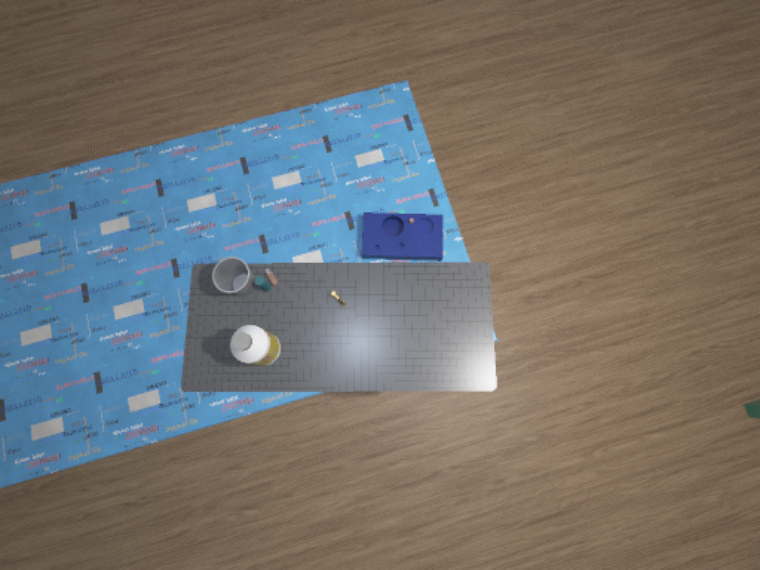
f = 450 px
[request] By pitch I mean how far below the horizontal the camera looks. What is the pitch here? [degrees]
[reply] 77
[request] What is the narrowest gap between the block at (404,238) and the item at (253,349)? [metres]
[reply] 0.23
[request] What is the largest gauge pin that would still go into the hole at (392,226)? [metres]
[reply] 0.05
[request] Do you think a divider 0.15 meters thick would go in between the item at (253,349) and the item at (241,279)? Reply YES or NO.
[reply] NO.
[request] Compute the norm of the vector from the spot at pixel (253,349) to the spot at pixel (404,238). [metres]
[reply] 0.37
